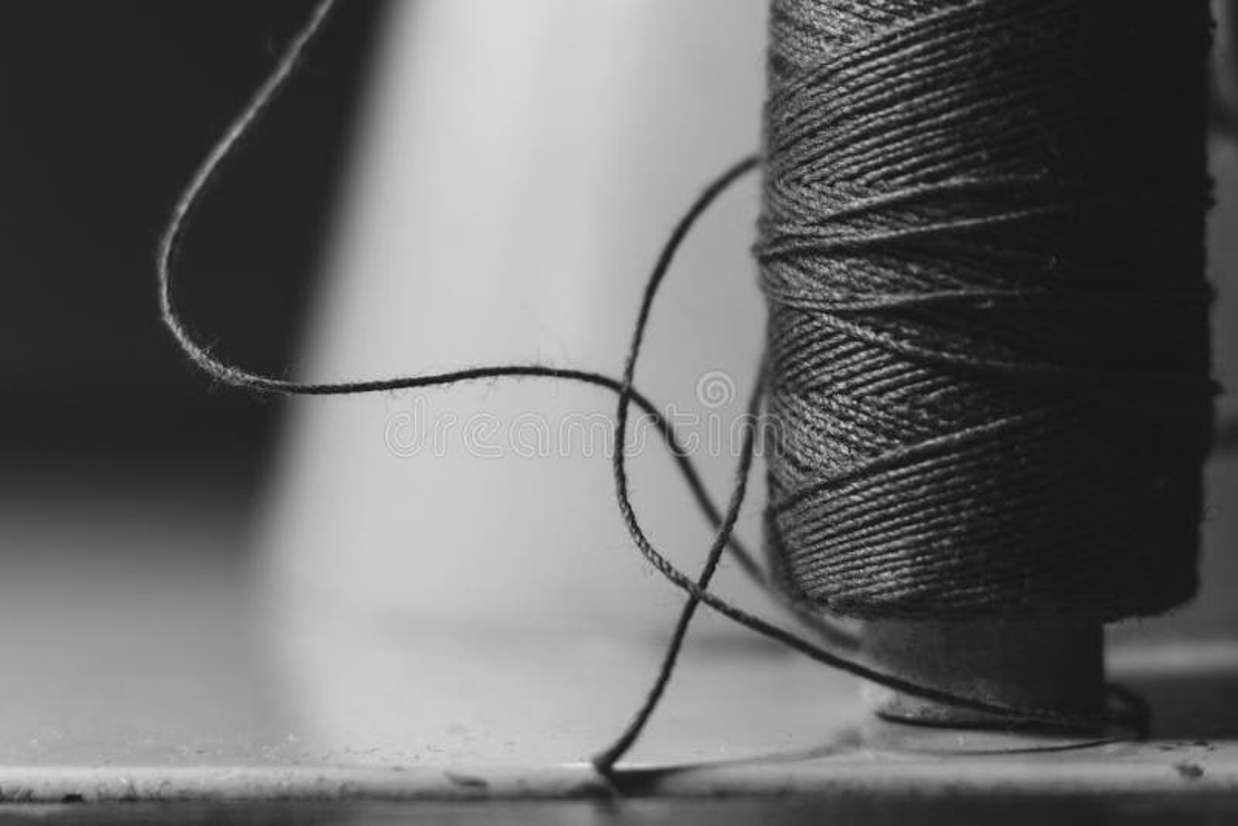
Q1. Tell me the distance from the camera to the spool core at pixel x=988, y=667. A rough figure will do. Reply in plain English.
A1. Close to 13 cm.

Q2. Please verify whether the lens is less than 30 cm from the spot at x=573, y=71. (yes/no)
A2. Yes.

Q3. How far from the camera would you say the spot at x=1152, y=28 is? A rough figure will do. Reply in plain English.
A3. Its depth is about 12 cm.

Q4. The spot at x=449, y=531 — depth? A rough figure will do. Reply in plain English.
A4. Roughly 16 cm from the viewpoint.

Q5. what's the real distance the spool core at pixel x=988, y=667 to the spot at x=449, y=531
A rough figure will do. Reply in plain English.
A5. It comes to 5 cm.

